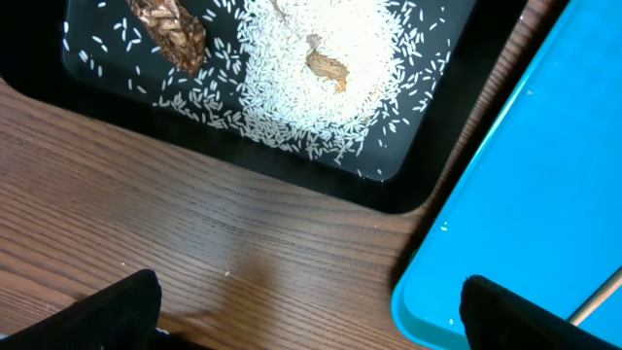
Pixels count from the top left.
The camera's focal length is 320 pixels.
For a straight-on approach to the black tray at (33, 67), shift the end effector 6.6in left and 1.9in up.
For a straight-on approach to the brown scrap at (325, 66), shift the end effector 0.3in right and 1.8in up.
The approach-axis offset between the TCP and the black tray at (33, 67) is 5.0in.
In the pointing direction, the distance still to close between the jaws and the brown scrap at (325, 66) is 5.7in.
